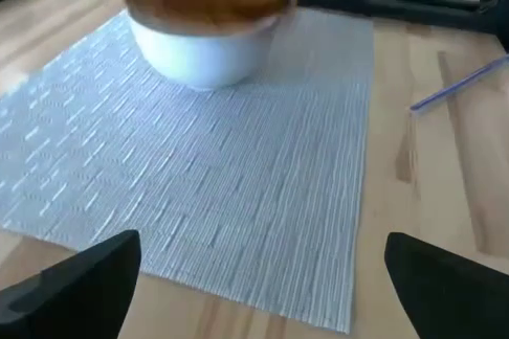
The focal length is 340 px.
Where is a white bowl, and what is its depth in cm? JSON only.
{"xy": [207, 62], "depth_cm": 31.5}
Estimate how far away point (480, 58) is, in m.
0.472
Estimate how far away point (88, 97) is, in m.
0.364
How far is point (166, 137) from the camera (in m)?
0.324
